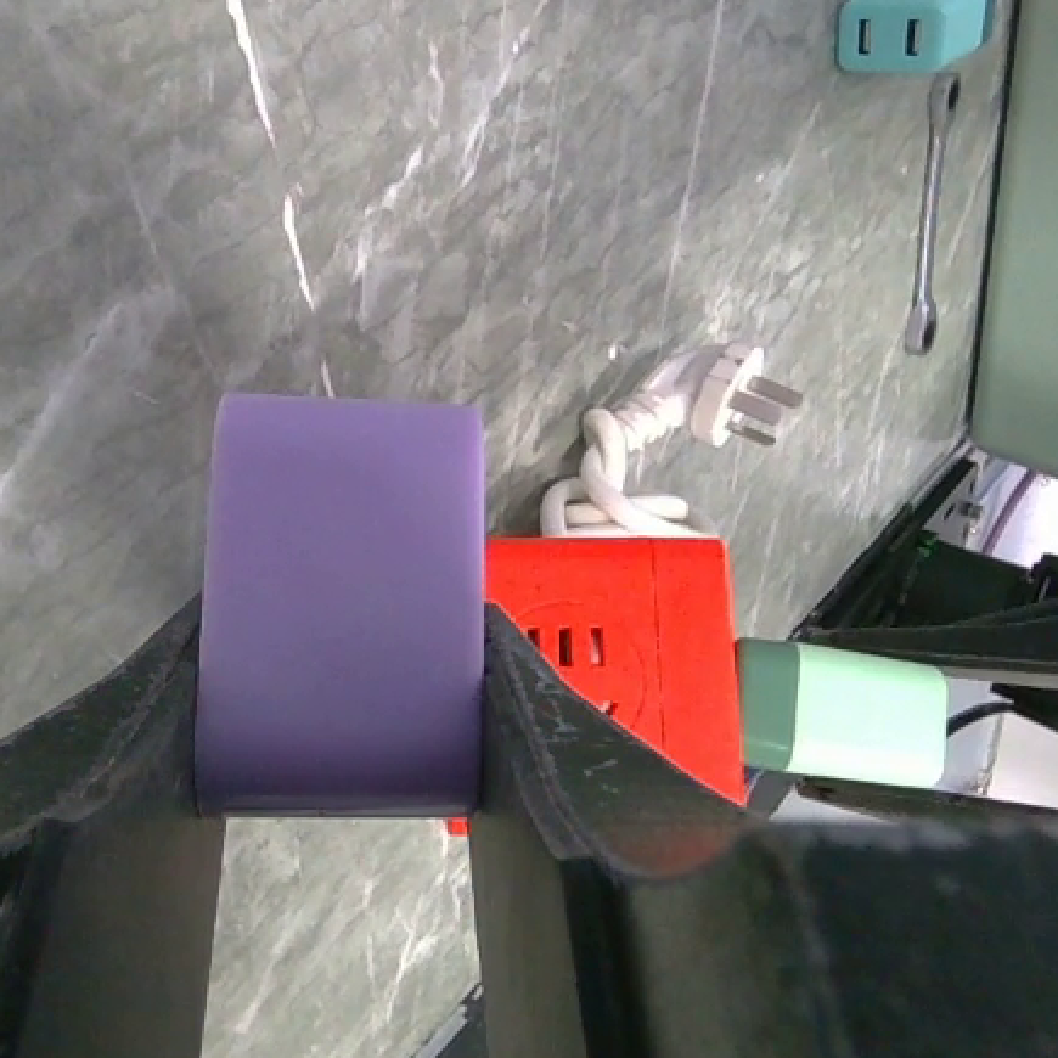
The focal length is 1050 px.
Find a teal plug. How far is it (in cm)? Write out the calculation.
Location: (915, 23)
Endpoints: (837, 24), (991, 24)
Size in the image = 991 − 837 = 154 px
Physical size ≈ 5.5 cm
Distance from the camera = focal length × physical size ÷ size in the image = 1050 × 5.5 ÷ 154 = 37.5 cm
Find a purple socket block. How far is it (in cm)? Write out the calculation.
Location: (341, 541)
Endpoints: (335, 814), (353, 403)
Size in the image = √((353 − 335)² + (814 − 403)²) = 411 px
Physical size ≈ 4.7 cm
Distance from the camera = focal length × physical size ÷ size in the image = 1050 × 4.7 ÷ 411 = 12.0 cm
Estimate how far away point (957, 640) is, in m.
0.23
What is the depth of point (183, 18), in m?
0.21
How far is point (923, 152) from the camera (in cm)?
48.1
